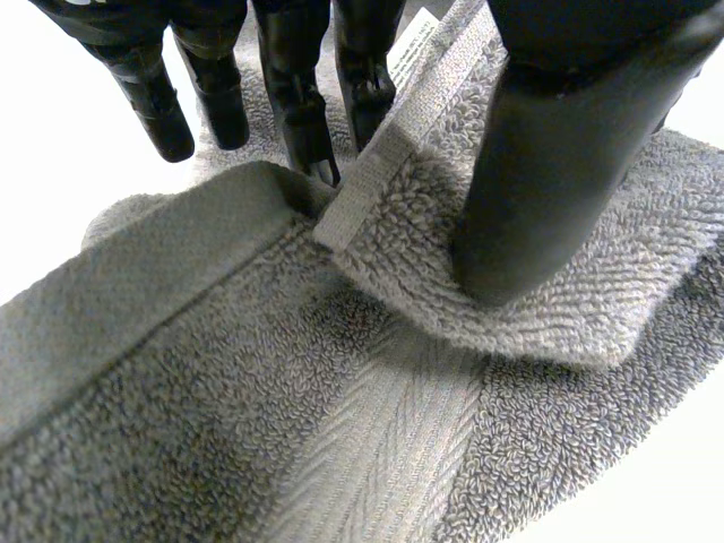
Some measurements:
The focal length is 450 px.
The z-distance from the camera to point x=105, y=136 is 363 millimeters.
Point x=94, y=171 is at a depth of 338 millimeters.
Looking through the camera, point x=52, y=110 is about 372 millimeters away.
